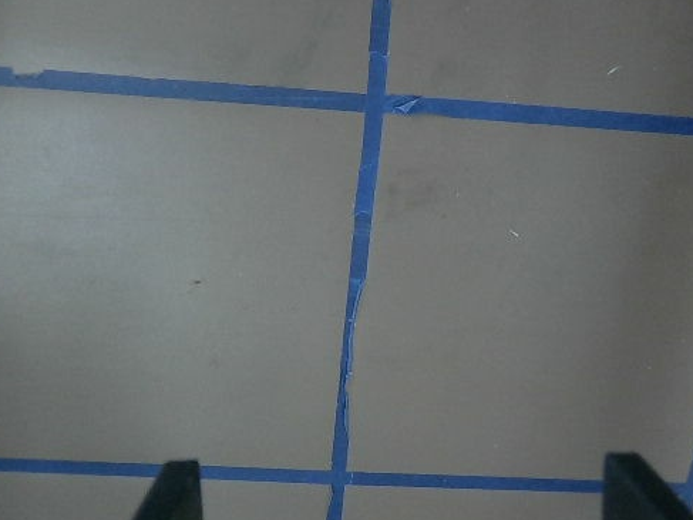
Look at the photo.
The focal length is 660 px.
**From where this photo was taken, how far away is pixel x=226, y=448 (inches)? Just the number.**
16.5

**Give me the range from the camera to pixel x=167, y=460. (in inches) Just the number.**
16.5

**Could you tell me how far apart pixel x=544, y=161 and pixel x=396, y=315 really are (inches)? Just the number.**
4.8

**Would pixel x=396, y=315 be more than 7.7 in from the camera in this shot? Yes or no?**
Yes.

**Report the depth value at pixel x=100, y=516. (in inches) Just the number.**
17.0

**Report the depth value at pixel x=639, y=408. (in inches) Just the number.**
16.7

**So how far away from us is pixel x=544, y=161 in this picture (inches)? Just the number.**
14.4

